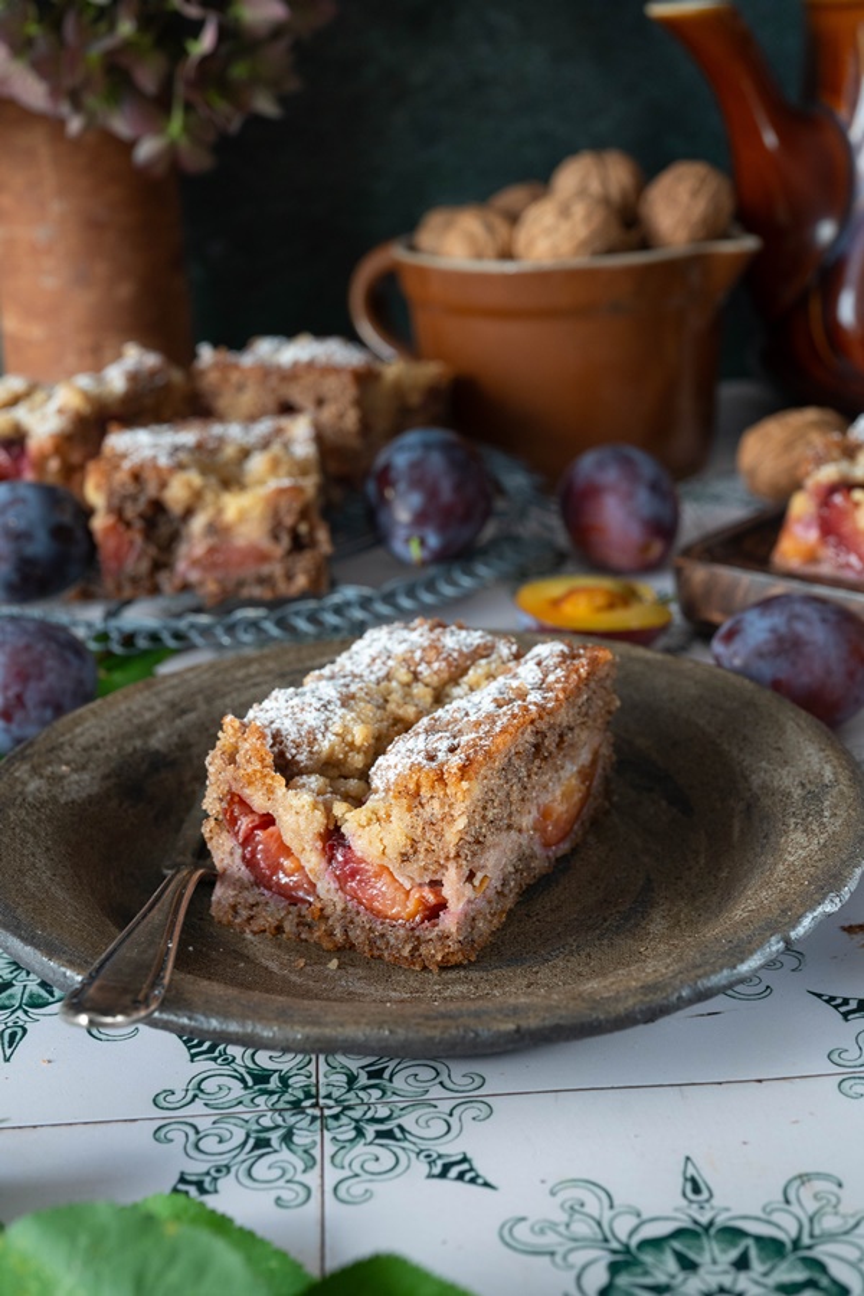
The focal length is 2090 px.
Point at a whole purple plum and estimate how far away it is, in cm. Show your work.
Pixel: (429, 494)
Endpoints: (428, 562), (431, 428)
Span in pixels = √((431 - 428)² + (562 - 428)²) = 134 px
True span ≈ 4.4 cm
Depth = focal length × true span / span in pixels = 2090 × 4.4 / 134 = 68.6 cm
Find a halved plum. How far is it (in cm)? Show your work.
Pixel: (594, 606)
Endpoints: (516, 598), (671, 615)
Span in pixels = √((671 - 516)² + (615 - 598)²) = 156 px
True span ≈ 4.7 cm
Depth = focal length × true span / span in pixels = 2090 × 4.7 / 156 = 63.0 cm
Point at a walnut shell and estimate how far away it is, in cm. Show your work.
Pixel: (789, 450)
Endpoints: (742, 477), (843, 416)
Span in pixels = √((843 - 742)² + (477 - 416)²) = 118 px
True span ≈ 4.1 cm
Depth = focal length × true span / span in pixels = 2090 × 4.1 / 118 = 72.6 cm
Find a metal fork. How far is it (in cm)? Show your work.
Pixel: (144, 945)
Endpoints: (95, 1026), (202, 812)
Span in pixels = √((202 - 95)² + (1026 - 812)²) = 239 px
True span ≈ 5.1 cm
Depth = focal length × true span / span in pixels = 2090 × 5.1 / 239 = 44.6 cm
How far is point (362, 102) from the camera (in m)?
0.88
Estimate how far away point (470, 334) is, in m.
0.76
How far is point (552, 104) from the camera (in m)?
0.89
